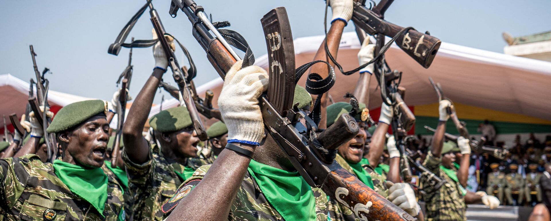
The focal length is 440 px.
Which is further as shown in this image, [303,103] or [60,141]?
[60,141]

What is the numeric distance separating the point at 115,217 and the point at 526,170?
13665 millimetres

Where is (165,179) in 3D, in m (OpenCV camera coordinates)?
(-1.04, 0.64, 4.14)

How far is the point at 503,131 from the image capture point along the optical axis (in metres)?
14.2

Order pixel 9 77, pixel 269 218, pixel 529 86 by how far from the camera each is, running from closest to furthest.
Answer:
pixel 269 218, pixel 529 86, pixel 9 77

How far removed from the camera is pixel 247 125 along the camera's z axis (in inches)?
70.4

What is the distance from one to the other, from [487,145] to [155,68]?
12.7 m

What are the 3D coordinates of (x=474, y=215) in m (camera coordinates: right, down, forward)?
(4.60, 2.43, 10.20)

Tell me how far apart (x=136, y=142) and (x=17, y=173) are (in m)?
0.85

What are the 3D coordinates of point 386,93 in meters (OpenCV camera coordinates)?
(1.17, -0.18, 4.67)

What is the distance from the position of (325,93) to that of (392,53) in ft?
25.0

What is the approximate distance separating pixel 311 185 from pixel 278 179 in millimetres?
291

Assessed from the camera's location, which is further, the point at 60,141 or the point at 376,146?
the point at 376,146

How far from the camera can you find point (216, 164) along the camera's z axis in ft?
5.69

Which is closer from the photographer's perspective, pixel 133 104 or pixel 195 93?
pixel 133 104

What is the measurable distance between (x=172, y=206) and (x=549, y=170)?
10941 mm

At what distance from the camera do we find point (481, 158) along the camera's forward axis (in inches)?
577

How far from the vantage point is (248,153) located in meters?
1.77

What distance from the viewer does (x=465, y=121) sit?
47.6ft

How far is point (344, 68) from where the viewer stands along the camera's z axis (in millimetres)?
11258

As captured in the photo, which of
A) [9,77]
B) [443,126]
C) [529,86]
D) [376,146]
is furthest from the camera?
[9,77]

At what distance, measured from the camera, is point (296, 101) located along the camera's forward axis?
238cm

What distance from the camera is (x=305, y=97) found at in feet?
7.97
